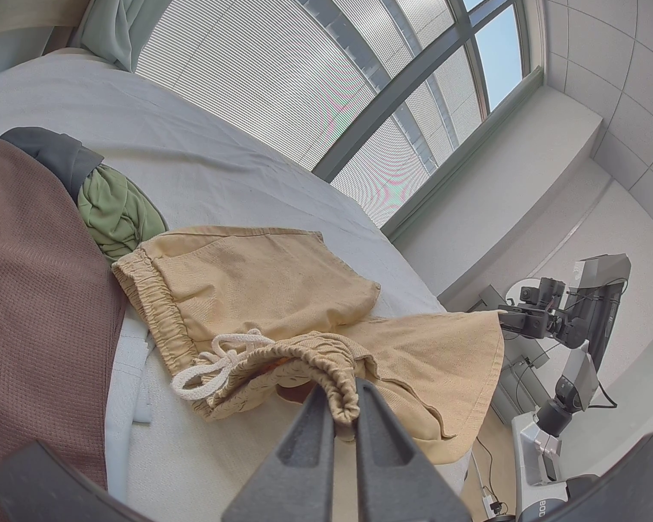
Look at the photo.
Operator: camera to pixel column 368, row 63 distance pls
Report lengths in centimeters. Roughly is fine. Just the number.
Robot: 110
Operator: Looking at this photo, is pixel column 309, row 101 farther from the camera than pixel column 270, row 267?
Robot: Yes.
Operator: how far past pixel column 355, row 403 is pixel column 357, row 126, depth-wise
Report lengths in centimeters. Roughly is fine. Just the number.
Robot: 131
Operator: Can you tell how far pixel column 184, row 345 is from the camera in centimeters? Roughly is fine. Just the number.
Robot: 16
